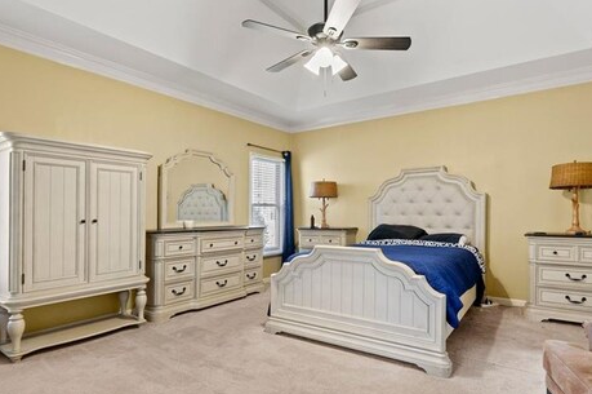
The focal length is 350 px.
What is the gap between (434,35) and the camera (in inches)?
148

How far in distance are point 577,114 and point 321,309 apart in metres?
3.50

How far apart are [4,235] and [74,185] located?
2.00ft

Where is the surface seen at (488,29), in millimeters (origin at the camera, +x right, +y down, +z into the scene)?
(1962, -1695, 3491)

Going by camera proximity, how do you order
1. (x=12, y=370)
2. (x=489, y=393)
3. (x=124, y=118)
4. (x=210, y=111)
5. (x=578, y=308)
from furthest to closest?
(x=210, y=111) > (x=124, y=118) > (x=578, y=308) > (x=12, y=370) > (x=489, y=393)

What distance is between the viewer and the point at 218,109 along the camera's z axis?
493cm

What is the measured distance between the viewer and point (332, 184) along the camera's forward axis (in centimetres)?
528

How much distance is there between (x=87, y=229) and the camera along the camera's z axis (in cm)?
322

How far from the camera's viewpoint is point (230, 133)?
5.10 meters

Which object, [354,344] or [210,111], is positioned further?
[210,111]

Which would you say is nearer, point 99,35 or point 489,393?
point 489,393

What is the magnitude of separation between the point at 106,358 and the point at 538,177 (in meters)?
4.63

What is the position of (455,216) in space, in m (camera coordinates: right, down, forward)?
(2.07, 0.25, 4.35)

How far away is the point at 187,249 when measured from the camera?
13.2 ft

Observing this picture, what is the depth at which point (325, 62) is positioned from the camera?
2.84 m

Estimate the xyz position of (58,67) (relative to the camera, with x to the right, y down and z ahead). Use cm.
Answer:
(-220, -120, 351)

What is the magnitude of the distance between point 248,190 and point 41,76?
2697 mm

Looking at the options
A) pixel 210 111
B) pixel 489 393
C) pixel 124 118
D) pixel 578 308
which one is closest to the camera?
pixel 489 393

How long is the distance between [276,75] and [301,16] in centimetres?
102

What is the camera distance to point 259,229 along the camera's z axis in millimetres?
4899

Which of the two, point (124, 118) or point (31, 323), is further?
point (124, 118)

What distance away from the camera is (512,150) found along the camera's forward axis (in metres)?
4.05

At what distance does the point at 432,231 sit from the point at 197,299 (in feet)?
9.96
